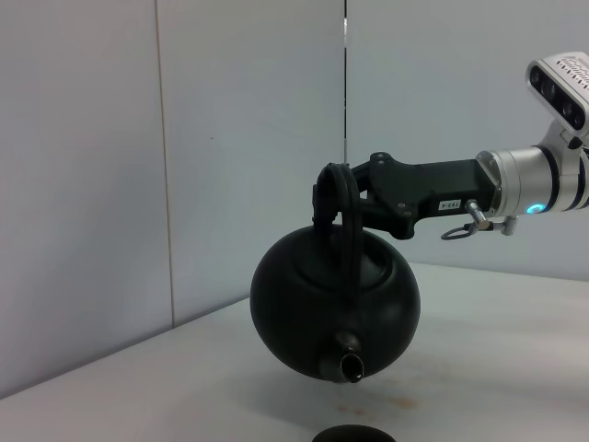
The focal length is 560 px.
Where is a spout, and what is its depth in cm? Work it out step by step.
Pixel: (349, 368)
Endpoints: (352, 353), (352, 381)
Apparent size = 381 - 353 = 28 px
Physical size ≈ 1.7 cm
Distance from the camera = focal length × physical size / apparent size = 560 × 1.7 / 28 = 34.0 cm
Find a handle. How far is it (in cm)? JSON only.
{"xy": [349, 239], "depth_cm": 36.7}
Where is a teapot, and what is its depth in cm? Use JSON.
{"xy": [335, 300], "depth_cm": 36.8}
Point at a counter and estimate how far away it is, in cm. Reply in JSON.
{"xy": [498, 368], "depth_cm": 50.1}
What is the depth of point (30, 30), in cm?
48.0
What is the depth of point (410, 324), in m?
0.384
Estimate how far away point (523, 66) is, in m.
0.788
